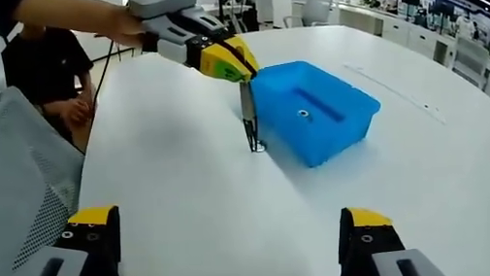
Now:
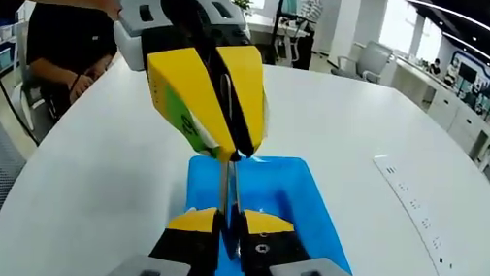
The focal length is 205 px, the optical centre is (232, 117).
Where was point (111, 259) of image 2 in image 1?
[222, 160]
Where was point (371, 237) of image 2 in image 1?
hidden
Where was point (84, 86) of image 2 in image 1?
[80, 106]
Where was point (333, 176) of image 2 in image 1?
hidden
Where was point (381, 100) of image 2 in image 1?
[336, 34]
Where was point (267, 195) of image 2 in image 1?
[289, 92]
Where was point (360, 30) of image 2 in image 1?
out of view
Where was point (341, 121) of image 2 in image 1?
[311, 52]
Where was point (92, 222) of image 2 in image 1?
[188, 149]
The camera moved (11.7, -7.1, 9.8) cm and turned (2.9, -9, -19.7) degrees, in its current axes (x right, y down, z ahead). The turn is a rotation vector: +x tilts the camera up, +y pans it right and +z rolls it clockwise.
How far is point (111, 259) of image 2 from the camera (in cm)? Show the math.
In image 1: (222, 160)
Lens distortion: too large to triangulate
Estimated depth ≈ 12.9 cm
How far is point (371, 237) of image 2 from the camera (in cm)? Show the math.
In image 1: hidden, so can't triangulate
Estimated depth ≈ 17.3 cm
